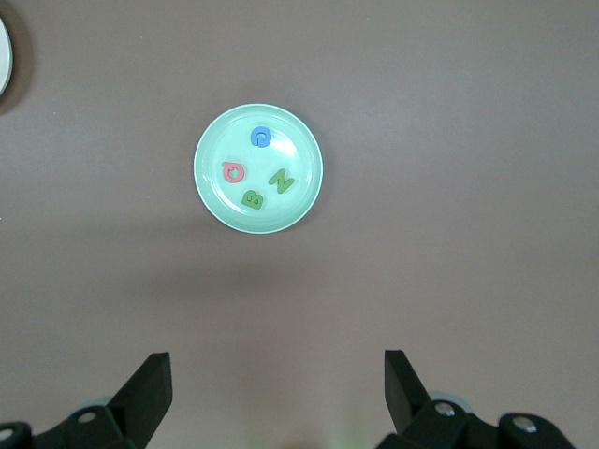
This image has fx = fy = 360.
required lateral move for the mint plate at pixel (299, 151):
right
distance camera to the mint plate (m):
0.569
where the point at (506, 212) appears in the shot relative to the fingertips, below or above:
above
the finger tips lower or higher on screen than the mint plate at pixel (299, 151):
lower
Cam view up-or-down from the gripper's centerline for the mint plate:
up
